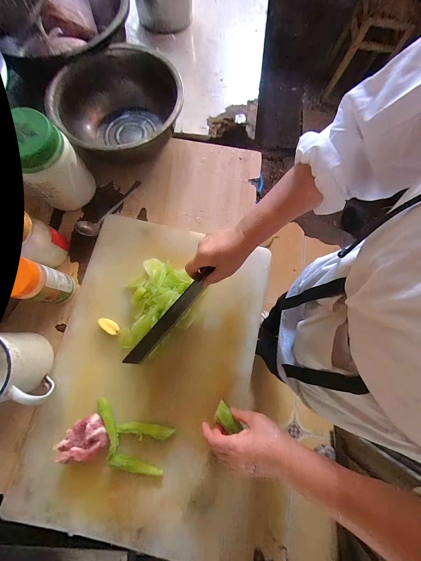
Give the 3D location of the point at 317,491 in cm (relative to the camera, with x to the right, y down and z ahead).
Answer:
(12.8, 25.3, 26.5)

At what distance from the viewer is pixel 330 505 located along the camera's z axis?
0.255 metres

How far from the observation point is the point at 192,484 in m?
0.378

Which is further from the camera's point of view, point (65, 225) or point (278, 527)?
point (278, 527)

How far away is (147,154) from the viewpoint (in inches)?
20.37

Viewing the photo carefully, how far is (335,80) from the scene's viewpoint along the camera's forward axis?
1671mm

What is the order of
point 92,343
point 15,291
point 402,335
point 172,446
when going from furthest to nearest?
point 92,343
point 172,446
point 15,291
point 402,335

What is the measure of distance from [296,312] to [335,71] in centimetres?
206.8

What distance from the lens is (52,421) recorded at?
15.56 inches

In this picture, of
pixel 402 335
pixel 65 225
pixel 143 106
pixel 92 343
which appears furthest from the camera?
pixel 143 106

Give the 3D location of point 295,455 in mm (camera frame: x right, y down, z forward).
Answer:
(108, 223, 282)

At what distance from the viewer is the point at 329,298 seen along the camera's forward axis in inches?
14.93

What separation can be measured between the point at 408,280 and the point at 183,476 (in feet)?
1.456

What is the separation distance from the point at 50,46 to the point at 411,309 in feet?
2.740

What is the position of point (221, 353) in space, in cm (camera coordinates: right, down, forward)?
(2.2, 14.5, 44.3)

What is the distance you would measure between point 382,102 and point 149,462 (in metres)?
0.585

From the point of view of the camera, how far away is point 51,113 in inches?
17.29

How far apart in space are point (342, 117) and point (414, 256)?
0.627 feet

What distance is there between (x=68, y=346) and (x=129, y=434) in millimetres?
202

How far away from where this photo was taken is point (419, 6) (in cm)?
141.6

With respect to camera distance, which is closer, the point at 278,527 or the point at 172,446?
the point at 172,446

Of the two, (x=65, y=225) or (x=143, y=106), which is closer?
(x=65, y=225)

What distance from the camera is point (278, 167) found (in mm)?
1576
